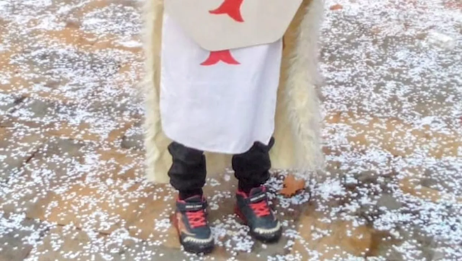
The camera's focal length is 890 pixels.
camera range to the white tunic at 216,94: 2.15 m.
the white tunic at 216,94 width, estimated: 0.30 m.
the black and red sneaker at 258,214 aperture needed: 0.08 m.
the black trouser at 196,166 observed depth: 2.33 m.
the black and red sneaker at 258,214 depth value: 2.42 m.
